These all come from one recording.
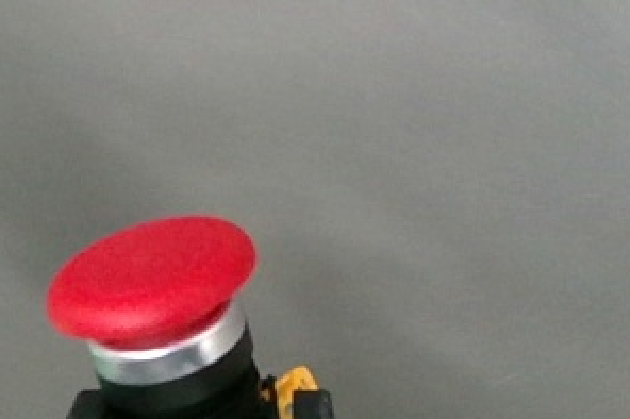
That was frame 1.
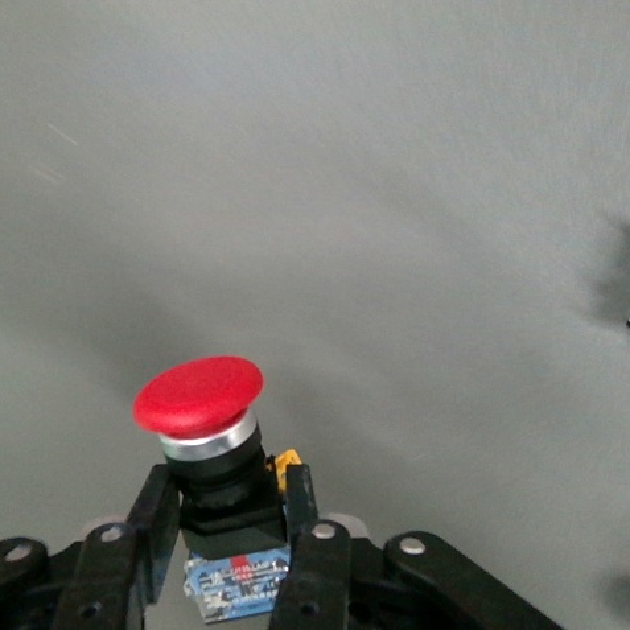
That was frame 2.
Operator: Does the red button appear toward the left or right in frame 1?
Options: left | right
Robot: left
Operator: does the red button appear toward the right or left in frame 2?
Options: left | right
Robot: left
